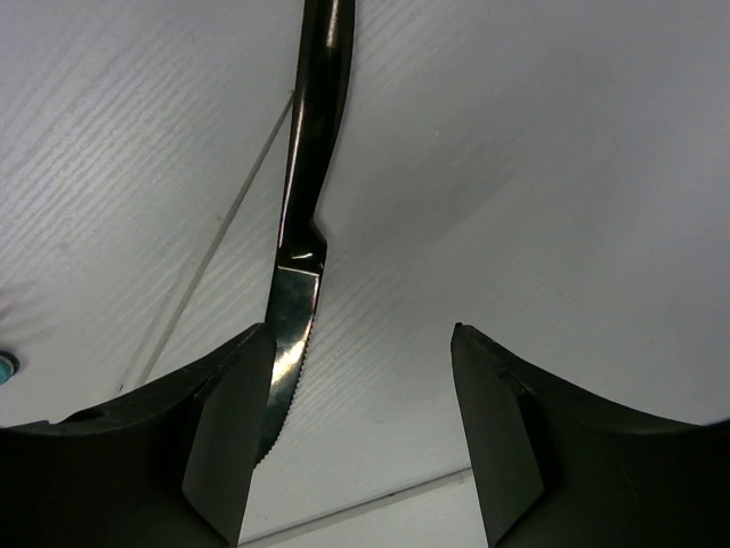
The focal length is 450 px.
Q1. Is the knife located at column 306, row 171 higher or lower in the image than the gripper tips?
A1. higher

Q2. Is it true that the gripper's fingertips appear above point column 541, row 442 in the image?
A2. yes

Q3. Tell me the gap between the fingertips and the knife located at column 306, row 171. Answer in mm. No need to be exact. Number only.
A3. 60

